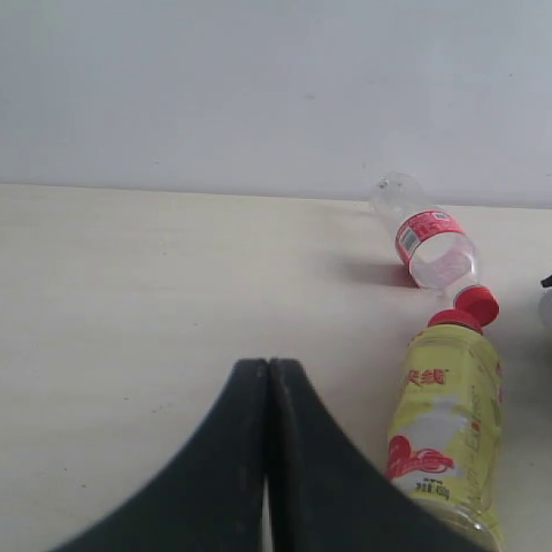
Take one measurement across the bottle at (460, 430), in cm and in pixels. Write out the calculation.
Physical size ≈ 6.2 cm
Edges: (390, 430), (500, 430)
Size in the image = 500 − 390 = 110 px
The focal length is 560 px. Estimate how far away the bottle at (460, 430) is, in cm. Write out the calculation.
Distance from the camera = focal length × physical size ÷ size in the image = 560 × 6.2 ÷ 110 = 31.6 cm
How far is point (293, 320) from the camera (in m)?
0.479
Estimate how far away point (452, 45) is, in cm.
63.7
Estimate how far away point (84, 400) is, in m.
0.378
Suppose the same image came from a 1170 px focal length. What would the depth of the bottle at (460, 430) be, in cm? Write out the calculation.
Distance from the camera = focal length × physical size ÷ size in the image = 1170 × 6.2 ÷ 110 = 65.9 cm
